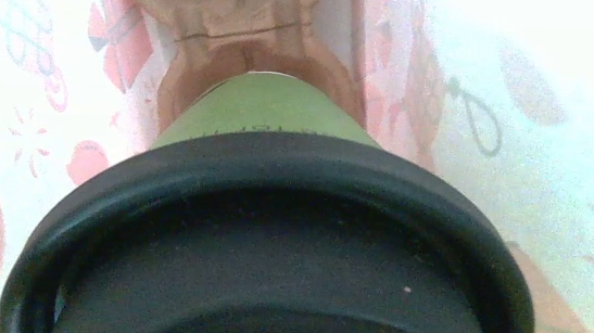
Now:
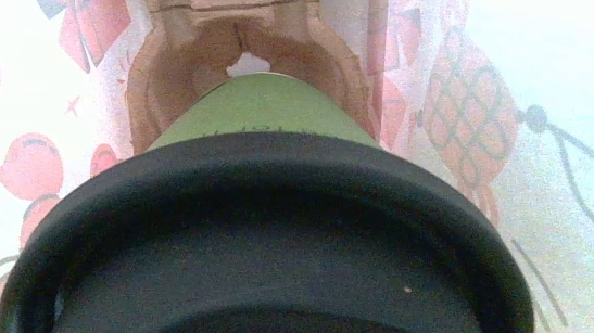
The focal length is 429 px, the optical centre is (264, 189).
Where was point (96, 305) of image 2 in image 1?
on the gripper
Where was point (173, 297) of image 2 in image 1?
on the gripper
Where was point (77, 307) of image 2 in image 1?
on the gripper
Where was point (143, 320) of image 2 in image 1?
on the gripper
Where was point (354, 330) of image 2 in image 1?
on the gripper
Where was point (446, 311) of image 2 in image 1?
on the gripper
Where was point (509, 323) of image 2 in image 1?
on the gripper
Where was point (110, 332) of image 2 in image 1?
on the gripper
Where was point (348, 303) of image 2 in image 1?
on the gripper
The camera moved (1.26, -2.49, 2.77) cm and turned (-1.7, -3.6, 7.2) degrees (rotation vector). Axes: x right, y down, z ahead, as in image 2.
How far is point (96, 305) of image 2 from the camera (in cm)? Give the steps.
Match in image 1: it moves with the camera, so can't triangulate
Depth by eye ≈ 5.9 cm
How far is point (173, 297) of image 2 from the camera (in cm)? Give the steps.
Match in image 1: it moves with the camera, so can't triangulate
Depth by eye ≈ 5.2 cm
